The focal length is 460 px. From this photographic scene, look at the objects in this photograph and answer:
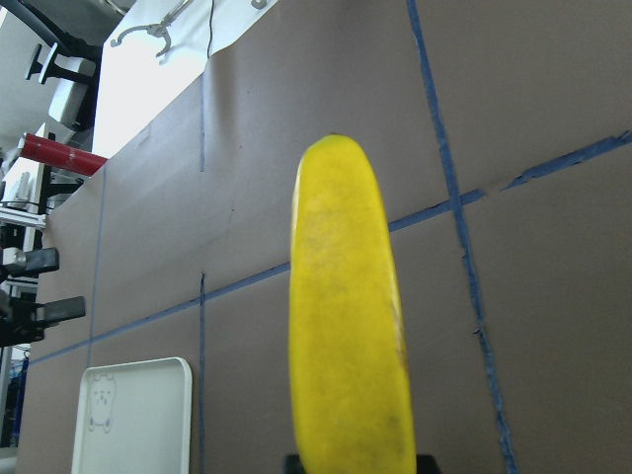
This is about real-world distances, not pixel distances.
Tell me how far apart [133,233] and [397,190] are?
0.595 m

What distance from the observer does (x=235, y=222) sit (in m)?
0.634

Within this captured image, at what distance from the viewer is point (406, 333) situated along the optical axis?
1.344 ft

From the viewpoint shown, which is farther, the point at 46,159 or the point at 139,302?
the point at 46,159

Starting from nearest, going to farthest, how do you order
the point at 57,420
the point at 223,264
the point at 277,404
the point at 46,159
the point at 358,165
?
the point at 358,165 → the point at 277,404 → the point at 223,264 → the point at 57,420 → the point at 46,159

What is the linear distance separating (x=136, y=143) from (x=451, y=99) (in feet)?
2.351

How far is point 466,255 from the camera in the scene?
1.262 feet

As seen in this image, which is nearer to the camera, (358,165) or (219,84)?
(358,165)

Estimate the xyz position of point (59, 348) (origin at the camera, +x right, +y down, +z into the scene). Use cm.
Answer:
(-57.6, 25.2, 102.0)

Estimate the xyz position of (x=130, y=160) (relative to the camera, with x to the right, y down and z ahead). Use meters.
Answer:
(-0.387, -0.156, 0.948)

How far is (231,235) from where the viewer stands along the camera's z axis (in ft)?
2.080

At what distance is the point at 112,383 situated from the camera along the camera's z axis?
80.0 cm

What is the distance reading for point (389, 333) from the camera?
0.390 feet

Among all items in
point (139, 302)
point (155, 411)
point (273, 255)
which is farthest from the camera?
point (139, 302)

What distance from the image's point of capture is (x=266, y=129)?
626 mm

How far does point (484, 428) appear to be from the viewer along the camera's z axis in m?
0.346

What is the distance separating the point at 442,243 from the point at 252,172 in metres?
0.317

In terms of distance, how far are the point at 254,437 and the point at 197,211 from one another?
348 mm

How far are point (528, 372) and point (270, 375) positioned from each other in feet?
0.947

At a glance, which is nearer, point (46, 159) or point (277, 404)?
point (277, 404)

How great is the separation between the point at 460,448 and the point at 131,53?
1.397 metres

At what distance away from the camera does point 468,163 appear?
400 mm

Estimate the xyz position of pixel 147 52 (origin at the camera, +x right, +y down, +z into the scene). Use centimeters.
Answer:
(-47.4, -51.1, 127.5)
